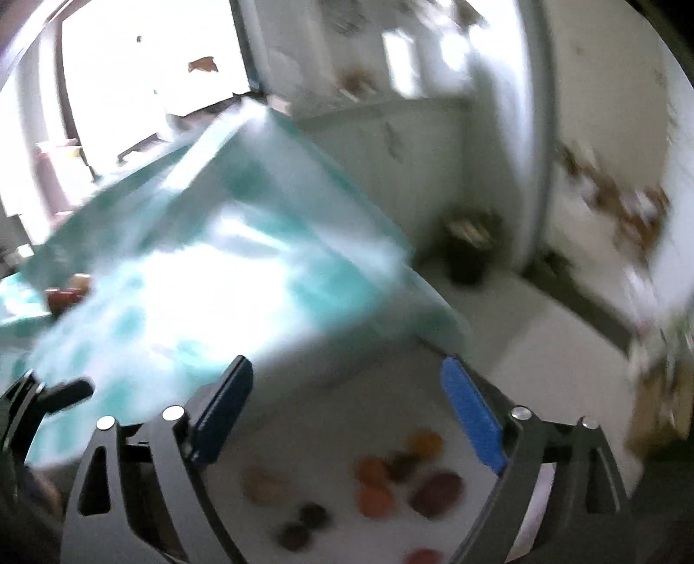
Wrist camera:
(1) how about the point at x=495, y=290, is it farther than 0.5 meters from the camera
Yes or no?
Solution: Yes
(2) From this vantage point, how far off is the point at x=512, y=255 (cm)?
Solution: ~107 centimeters
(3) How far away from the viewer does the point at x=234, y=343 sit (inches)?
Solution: ~7 inches
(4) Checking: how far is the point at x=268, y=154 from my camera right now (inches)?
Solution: ~12 inches
